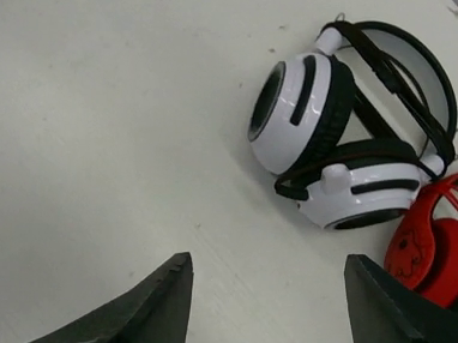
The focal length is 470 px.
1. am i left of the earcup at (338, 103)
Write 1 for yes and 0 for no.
1
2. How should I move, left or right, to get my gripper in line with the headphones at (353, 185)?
right
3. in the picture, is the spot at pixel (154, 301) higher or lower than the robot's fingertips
lower
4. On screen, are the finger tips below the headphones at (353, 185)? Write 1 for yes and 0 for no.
1
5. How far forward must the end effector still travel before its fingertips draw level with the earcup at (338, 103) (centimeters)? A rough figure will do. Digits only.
18
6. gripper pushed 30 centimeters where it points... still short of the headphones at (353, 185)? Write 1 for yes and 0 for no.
0
